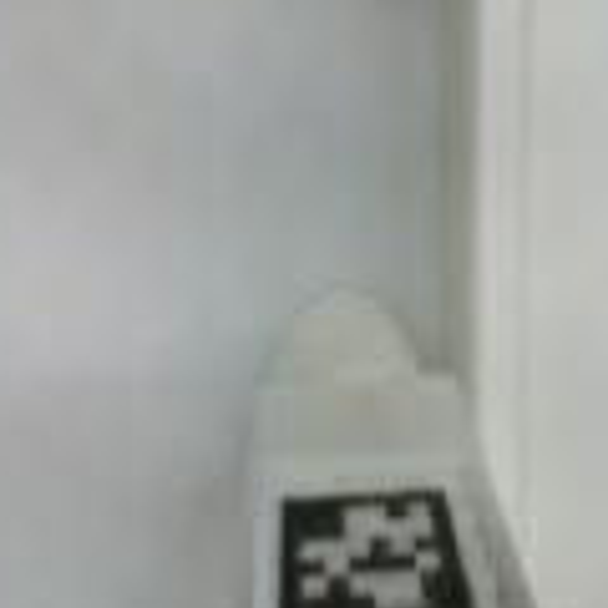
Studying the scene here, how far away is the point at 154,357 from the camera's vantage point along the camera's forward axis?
0.146 metres

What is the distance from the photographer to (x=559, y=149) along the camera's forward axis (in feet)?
0.381

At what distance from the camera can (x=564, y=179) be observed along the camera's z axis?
0.117 metres

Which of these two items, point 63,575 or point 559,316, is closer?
point 559,316

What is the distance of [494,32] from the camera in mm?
114

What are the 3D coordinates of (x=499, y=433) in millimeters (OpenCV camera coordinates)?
(31, 11, 124)

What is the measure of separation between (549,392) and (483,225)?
1.9 cm

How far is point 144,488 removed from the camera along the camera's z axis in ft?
0.492

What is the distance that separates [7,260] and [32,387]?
13mm

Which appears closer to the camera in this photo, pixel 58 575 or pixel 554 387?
pixel 554 387

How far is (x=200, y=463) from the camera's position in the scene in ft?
0.491

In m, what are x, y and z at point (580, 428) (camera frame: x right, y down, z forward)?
(0.043, 0.011, 0.123)

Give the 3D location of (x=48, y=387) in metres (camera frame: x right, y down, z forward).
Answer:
(-0.046, 0.009, 0.146)

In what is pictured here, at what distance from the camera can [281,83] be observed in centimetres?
14.0

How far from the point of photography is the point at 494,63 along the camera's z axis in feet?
0.376

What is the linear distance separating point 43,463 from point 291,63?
0.201ft

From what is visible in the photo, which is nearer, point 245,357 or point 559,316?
point 559,316

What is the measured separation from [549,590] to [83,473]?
3.30 inches

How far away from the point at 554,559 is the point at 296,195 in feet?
0.185

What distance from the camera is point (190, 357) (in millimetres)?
146

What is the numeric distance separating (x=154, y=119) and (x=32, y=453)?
0.137 ft
